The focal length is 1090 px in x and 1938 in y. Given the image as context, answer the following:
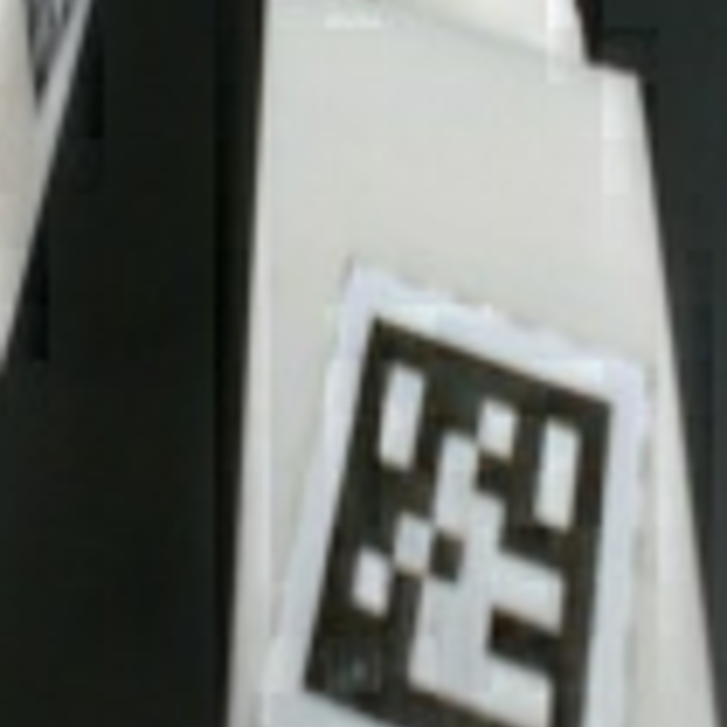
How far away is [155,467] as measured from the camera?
188 millimetres

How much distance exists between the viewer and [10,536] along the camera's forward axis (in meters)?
0.184

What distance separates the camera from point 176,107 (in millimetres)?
201

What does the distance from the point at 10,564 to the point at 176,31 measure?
62 millimetres

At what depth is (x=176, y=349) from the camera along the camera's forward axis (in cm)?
19.2

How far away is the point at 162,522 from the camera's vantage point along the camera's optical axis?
18.6 centimetres

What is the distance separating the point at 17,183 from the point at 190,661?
5.3 cm

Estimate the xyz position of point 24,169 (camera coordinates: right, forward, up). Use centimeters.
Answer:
(-5.7, 18.6, 1.8)

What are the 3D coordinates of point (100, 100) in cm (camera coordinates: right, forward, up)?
(-4.8, 20.0, 2.7)

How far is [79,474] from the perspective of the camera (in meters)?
0.187

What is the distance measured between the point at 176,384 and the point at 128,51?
0.125 ft

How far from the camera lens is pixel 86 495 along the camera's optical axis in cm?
18.6

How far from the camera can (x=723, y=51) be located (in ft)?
0.691

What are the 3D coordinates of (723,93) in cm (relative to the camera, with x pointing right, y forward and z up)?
(6.9, 20.9, 2.9)

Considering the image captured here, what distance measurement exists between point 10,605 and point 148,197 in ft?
0.152

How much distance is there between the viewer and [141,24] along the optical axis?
204 millimetres

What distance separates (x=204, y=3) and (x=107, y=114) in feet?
0.071
